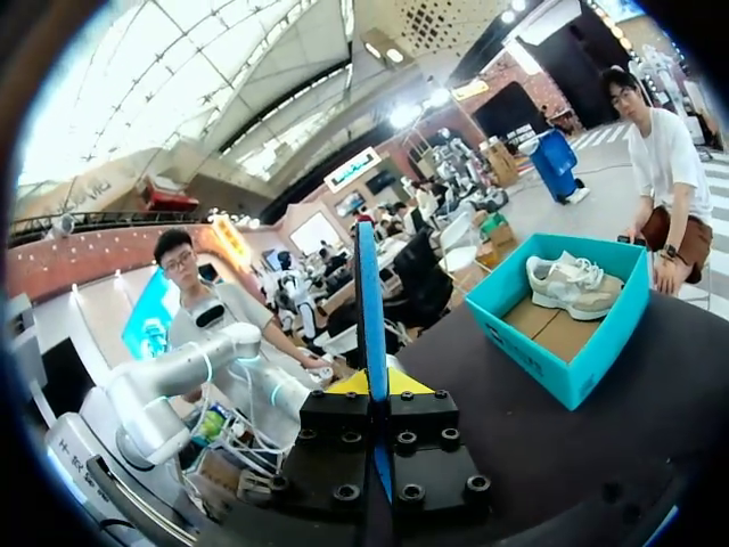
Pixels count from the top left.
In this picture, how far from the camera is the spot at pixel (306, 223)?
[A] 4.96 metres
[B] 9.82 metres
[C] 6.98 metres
C
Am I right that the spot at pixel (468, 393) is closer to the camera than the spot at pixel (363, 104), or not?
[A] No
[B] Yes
B
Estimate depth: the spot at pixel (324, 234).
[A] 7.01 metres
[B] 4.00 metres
A
